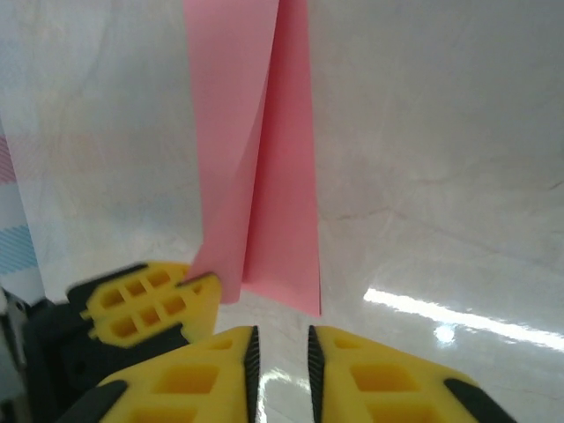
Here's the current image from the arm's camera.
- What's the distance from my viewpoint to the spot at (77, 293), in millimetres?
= 166
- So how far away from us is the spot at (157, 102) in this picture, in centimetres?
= 26.2
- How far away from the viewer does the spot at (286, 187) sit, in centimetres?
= 19.4
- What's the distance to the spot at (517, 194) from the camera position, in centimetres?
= 12.1
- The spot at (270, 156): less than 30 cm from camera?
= yes
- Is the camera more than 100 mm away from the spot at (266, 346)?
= yes
